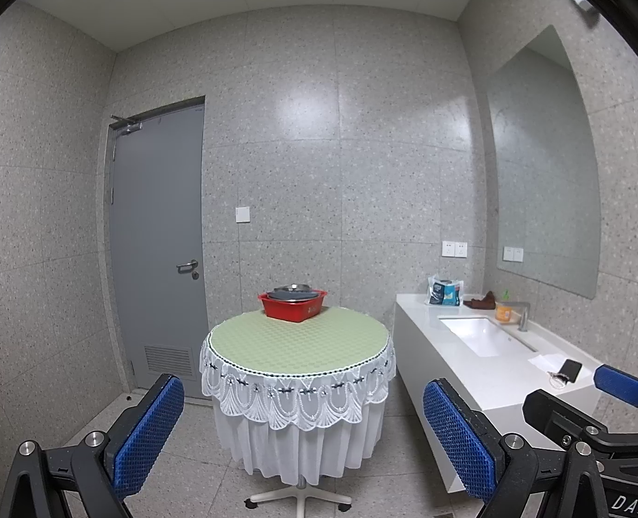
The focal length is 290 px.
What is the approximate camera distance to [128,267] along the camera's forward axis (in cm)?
209.3

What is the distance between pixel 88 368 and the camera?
1.736 m

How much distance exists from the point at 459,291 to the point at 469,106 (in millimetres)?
1385

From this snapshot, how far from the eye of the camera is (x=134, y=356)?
2176 mm

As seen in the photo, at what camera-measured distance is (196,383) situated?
2155 millimetres

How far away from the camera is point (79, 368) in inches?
64.26

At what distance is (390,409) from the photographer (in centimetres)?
193.9

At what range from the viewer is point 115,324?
6.882 feet

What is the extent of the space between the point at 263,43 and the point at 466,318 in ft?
7.869

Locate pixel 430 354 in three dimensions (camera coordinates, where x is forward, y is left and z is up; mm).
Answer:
(1124, -473, -389)

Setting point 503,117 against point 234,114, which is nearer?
point 503,117

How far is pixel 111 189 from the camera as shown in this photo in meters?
2.048

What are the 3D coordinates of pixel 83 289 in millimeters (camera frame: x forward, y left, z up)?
(1811, 1904, -195)

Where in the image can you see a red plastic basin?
(293, 307)

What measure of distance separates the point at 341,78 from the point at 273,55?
561 millimetres

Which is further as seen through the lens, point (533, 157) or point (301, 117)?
point (301, 117)

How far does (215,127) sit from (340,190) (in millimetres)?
1038
